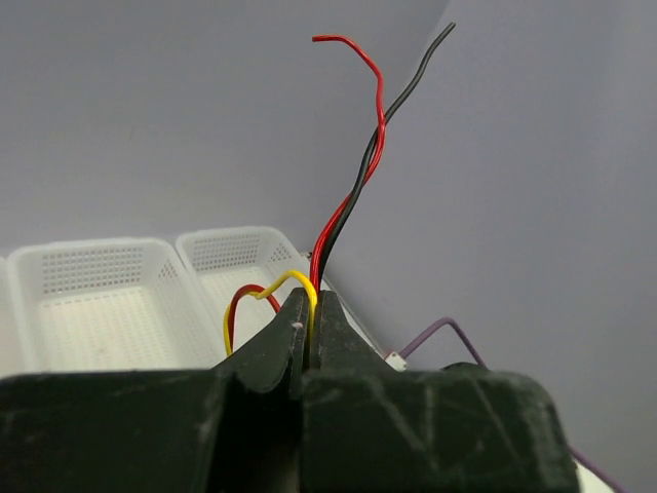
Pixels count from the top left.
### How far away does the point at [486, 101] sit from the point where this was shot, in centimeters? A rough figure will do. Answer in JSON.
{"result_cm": 75}

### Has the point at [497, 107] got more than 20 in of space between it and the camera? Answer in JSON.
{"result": true}

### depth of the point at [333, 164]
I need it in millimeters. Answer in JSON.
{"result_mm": 949}

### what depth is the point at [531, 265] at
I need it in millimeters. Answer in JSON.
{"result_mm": 731}

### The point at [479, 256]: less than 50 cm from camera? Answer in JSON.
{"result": false}

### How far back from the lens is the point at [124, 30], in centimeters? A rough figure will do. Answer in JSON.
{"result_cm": 52}

